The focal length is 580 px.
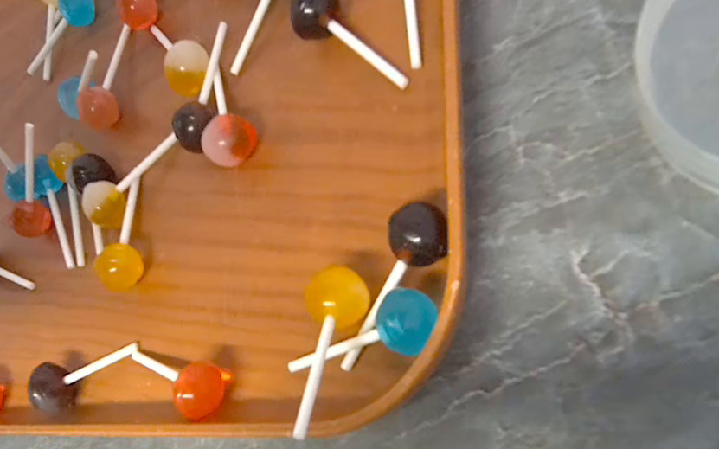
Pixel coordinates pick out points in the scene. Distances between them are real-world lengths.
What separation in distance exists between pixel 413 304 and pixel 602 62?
0.065 metres

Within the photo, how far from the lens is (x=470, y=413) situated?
0.419 feet

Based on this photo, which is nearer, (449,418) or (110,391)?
(449,418)

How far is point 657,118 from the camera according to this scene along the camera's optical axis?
0.123 metres

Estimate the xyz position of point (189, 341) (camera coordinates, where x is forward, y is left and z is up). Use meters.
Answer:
(0.168, 0.051, -0.033)

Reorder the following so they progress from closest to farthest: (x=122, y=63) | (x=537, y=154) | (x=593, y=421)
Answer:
(x=593, y=421) → (x=537, y=154) → (x=122, y=63)

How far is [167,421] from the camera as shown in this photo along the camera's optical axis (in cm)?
16.0

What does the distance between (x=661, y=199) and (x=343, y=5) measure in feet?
0.326

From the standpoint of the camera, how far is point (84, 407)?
7.12 inches

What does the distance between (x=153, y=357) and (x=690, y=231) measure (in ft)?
0.470

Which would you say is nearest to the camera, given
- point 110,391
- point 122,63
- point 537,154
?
point 537,154

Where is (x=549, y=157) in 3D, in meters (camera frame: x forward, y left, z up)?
(0.139, -0.042, 0.013)

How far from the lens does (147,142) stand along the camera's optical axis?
0.203 m

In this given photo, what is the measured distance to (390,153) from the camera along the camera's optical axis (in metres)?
0.156

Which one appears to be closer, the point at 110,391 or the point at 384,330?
the point at 384,330

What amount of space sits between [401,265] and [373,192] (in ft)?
0.081

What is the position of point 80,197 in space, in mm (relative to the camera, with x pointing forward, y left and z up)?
(206, 101, 9)

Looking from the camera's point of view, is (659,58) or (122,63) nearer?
(659,58)

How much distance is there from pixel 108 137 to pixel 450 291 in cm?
15.2

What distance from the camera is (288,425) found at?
0.131 m

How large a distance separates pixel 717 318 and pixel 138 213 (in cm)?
16.5

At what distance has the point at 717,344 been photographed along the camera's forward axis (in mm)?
112

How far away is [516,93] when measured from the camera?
0.148m
